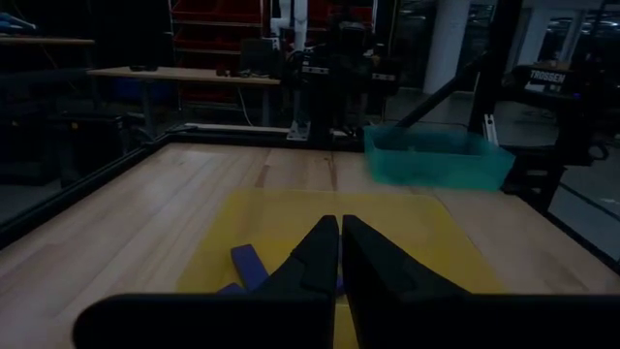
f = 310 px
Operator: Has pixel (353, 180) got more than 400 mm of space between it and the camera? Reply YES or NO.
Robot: YES
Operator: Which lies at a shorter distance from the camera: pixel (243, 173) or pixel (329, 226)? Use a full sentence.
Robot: Measured from the camera, the closer of pixel (243, 173) and pixel (329, 226) is pixel (329, 226).
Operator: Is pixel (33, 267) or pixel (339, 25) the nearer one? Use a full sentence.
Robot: Of pixel (33, 267) and pixel (339, 25), the one in front from the camera's view is pixel (33, 267).
